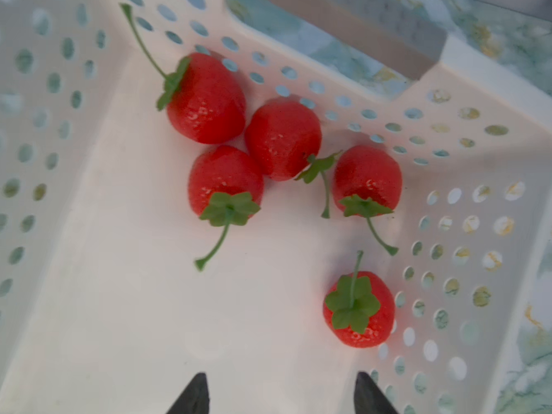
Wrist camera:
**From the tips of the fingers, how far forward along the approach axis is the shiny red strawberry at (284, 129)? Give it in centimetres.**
About 8.4 cm along the axis.

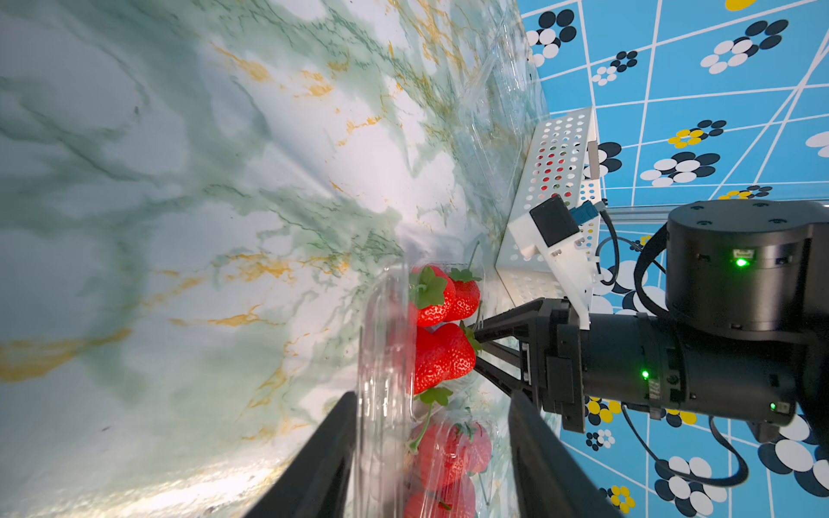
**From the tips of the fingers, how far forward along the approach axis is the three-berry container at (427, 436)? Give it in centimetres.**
About 7.4 cm along the axis.

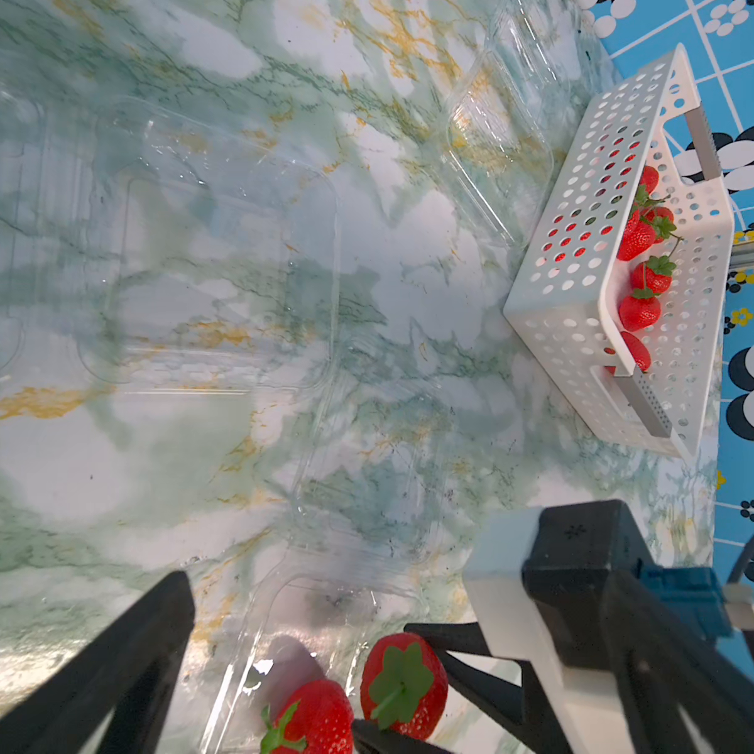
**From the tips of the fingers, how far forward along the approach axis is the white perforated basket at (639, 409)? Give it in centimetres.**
About 20.0 cm along the axis.

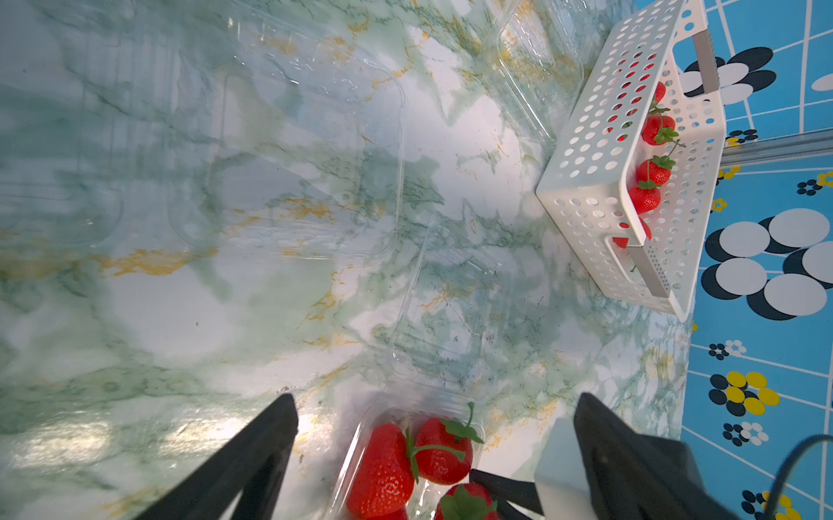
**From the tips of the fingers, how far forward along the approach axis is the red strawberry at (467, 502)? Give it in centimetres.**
About 2.8 cm along the axis.

